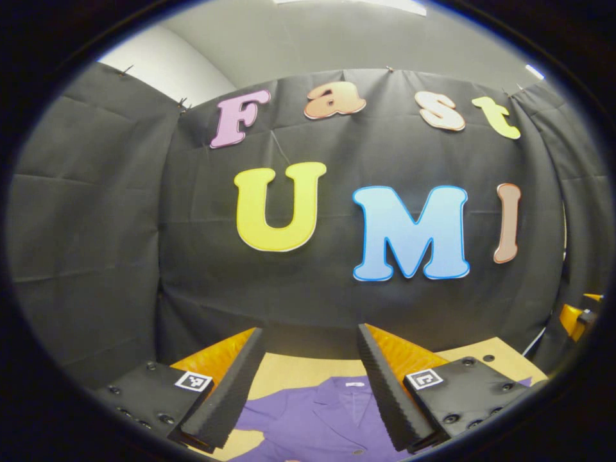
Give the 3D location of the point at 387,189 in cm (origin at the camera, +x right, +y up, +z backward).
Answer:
(24.7, 14.7, -59.1)

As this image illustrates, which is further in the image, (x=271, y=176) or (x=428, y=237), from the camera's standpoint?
(x=271, y=176)

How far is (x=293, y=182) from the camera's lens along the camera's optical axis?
0.729 metres

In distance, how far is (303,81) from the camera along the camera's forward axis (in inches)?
30.80

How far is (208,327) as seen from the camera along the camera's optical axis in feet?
2.485

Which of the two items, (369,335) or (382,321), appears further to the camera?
(382,321)

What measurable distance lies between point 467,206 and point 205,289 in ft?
3.483

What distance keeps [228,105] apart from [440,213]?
3.908ft

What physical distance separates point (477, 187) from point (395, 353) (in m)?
0.737

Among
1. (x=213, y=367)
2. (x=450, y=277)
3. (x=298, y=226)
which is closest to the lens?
(x=213, y=367)

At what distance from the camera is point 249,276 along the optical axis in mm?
712

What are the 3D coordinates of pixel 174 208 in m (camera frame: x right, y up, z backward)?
(-0.686, 0.136, -0.886)

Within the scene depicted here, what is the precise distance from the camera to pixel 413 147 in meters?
0.602

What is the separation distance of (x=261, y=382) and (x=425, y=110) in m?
1.311

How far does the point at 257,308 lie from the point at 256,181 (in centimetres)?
54.5

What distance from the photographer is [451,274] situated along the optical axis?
0.502 m

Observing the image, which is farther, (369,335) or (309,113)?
(309,113)

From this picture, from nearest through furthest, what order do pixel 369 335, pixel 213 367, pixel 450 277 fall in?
pixel 213 367 < pixel 369 335 < pixel 450 277

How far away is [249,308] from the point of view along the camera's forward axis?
695mm

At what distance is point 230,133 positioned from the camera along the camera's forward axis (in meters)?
0.855

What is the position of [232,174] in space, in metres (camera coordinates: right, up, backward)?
(-0.325, 0.279, -0.812)

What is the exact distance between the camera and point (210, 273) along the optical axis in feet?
2.534

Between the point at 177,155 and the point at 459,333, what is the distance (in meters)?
1.646
